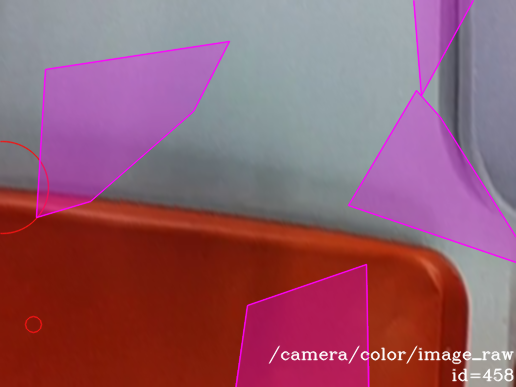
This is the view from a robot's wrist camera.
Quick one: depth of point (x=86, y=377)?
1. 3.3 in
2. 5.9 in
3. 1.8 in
2. 5.9 in

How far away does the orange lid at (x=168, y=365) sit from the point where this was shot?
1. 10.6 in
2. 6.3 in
2. 6.3 in

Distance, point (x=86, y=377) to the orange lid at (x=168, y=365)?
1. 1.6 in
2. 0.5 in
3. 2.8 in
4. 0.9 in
4. 0.9 in

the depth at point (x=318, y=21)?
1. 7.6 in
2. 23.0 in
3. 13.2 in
1. 7.6 in

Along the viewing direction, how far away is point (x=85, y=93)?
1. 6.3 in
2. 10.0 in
1. 6.3 in

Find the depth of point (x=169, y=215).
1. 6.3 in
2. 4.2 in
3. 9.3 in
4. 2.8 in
1. 6.3 in

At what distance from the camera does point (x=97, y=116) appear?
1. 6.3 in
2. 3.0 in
1. 6.3 in

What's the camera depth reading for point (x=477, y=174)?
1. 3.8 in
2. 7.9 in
2. 7.9 in

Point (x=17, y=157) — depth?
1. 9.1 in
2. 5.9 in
2. 5.9 in

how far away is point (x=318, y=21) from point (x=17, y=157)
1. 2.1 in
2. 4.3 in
2. 4.3 in

